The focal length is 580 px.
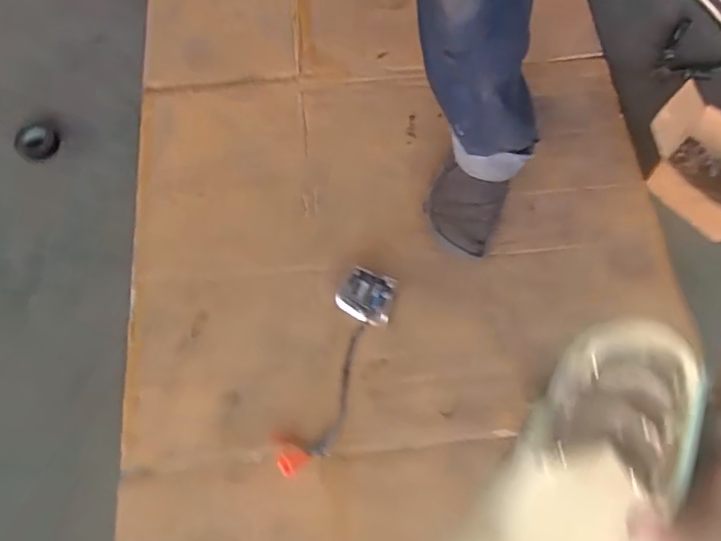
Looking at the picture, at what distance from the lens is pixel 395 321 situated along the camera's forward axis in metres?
0.777

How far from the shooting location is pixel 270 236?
0.796 metres

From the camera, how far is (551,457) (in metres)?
0.395

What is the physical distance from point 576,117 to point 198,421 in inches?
27.51

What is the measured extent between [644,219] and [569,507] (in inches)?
22.00

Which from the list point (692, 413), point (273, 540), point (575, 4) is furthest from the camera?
point (575, 4)

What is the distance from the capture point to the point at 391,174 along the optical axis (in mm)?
866

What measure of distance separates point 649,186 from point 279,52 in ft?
2.007

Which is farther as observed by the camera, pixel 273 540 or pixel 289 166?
pixel 289 166

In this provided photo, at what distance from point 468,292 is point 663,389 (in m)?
0.428

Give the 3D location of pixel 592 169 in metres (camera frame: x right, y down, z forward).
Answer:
(0.349, -0.151, 0.850)

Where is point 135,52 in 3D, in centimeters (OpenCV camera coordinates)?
(-40.7, -39.6, 107.7)

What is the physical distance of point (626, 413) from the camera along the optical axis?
38.0cm

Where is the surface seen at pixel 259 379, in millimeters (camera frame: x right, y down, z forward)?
(-130, 142, 753)

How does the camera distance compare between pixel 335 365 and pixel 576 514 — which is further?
pixel 335 365

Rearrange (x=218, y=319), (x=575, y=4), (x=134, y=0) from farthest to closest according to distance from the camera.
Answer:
(x=134, y=0), (x=575, y=4), (x=218, y=319)

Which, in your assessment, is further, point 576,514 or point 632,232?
point 632,232

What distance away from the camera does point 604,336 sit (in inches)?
16.49

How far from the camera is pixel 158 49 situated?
3.115 feet

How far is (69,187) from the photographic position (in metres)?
0.887

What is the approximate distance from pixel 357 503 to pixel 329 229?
369mm

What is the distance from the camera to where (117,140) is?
981mm

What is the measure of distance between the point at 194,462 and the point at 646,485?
531mm
